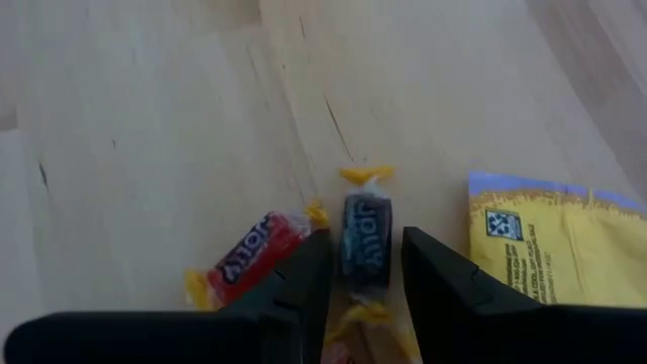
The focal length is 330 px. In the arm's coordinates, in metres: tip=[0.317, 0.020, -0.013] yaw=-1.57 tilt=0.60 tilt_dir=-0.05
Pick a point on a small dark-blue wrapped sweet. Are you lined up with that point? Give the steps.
Small dark-blue wrapped sweet: pixel (366, 241)
Going straight down, the gripper lands at: (358, 239)
Error right in the image ≈ 0.001 m
Error up in the image ≈ -0.002 m
Image right, in the arm's axes = (cos(yaw), sin(yaw)) = (cos(-1.57), sin(-1.57)) = (0.001, -1.000)
Image up, in the arm's axes = (-sin(yaw), cos(yaw)) = (1.000, 0.001)
Move = error right × image right + error up × image up = 0.001 × (0.001, -1.000) + (-0.002) × (1.000, 0.001) = (-0.002, -0.001) m
Target = tip + move = (0.317, 0.020) + (-0.002, -0.001) = (0.315, 0.019) m
Length of the move = √((-0.002)² + (-0.001)²) = 0.002 m
Lined up (within 0.02 m)? 0.002 < 0.02, so yes
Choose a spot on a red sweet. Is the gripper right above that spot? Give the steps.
Red sweet: pixel (248, 260)
Going straight down, the gripper lands at: (358, 239)
Error right in the image ≈ -0.034 m
Error up in the image ≈ -0.008 m
Image right, in the arm's axes = (cos(yaw), sin(yaw)) = (cos(-1.57), sin(-1.57)) = (0.001, -1.000)
Image up, in the arm's axes = (-sin(yaw), cos(yaw)) = (1.000, 0.001)
Move = error right × image right + error up × image up = -0.034 × (0.001, -1.000) + (-0.008) × (1.000, 0.001) = (-0.008, 0.034) m
Target = tip + move = (0.317, 0.020) + (-0.008, 0.034) = (0.309, 0.054) m
Length of the move = √((-0.008)² + 0.034²) = 0.035 m
Lined up (within 0.02 m)? 0.035 ≥ 0.02, so no
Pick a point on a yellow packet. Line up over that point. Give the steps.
Yellow packet: pixel (551, 243)
Going straight down, the gripper lands at: (358, 239)
Error right in the image ≈ 0.060 m
Error up in the image ≈ -0.002 m
Image right, in the arm's axes = (cos(yaw), sin(yaw)) = (cos(-1.57), sin(-1.57)) = (0.001, -1.000)
Image up, in the arm's axes = (-sin(yaw), cos(yaw)) = (1.000, 0.001)
Move = error right × image right + error up × image up = 0.060 × (0.001, -1.000) + (-0.002) × (1.000, 0.001) = (-0.002, -0.060) m
Target = tip + move = (0.317, 0.020) + (-0.002, -0.060) = (0.315, -0.040) m
Length of the move = √((-0.002)² + (-0.060)²) = 0.060 m
Lined up to begin with (within 0.02 m)? 0.060 ≥ 0.02, so no
